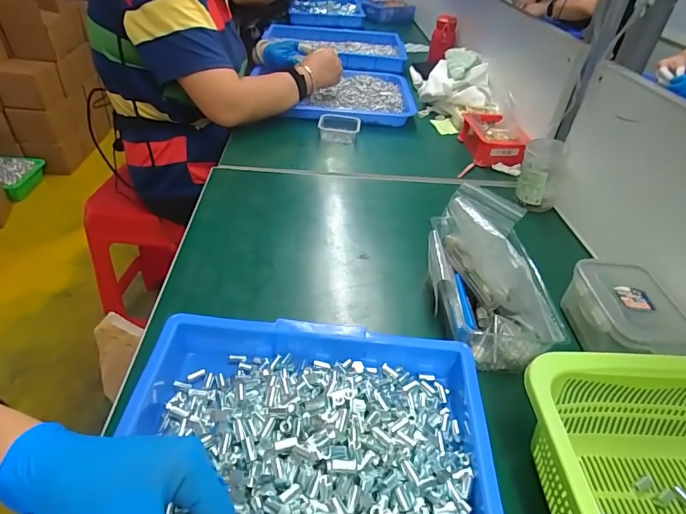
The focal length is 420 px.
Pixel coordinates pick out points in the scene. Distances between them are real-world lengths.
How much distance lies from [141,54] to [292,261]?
558mm

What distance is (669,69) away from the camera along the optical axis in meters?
1.182

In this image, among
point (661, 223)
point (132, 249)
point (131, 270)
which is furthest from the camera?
point (131, 270)

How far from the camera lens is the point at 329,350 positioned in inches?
16.30

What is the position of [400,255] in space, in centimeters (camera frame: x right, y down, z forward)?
(8.2, -0.2, 59.5)

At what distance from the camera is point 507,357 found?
1.387 ft

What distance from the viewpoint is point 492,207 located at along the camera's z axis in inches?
20.89

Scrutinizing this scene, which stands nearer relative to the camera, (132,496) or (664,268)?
(132,496)

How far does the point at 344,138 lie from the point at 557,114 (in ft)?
1.249

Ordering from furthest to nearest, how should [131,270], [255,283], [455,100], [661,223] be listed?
[131,270] → [455,100] → [661,223] → [255,283]

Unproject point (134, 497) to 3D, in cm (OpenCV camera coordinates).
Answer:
(-10.7, 12.3, 21.5)

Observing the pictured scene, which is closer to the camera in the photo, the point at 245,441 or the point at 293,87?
the point at 245,441

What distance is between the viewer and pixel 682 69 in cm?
118.6

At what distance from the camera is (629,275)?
0.482 meters

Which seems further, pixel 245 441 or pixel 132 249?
pixel 132 249

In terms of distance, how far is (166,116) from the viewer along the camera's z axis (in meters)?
0.872

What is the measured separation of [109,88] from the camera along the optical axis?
0.886m

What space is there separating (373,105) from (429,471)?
0.819m

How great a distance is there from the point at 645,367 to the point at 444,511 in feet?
0.661

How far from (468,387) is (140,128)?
2.995 feet

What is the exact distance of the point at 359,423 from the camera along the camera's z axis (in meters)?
0.327

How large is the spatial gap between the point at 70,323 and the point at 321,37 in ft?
4.448

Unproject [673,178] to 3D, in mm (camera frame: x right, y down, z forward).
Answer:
(425, -100, 540)
